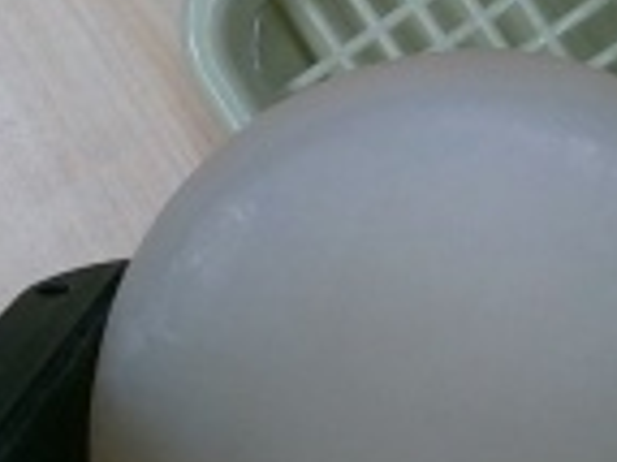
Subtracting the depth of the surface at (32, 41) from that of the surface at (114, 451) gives -12.6 cm.
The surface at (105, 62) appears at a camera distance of 20.4 cm.
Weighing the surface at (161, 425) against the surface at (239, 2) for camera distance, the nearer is the surface at (161, 425).
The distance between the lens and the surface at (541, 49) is 17.8 cm.
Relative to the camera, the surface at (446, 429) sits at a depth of 7.2 cm.
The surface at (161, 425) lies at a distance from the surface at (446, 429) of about 2.3 cm.
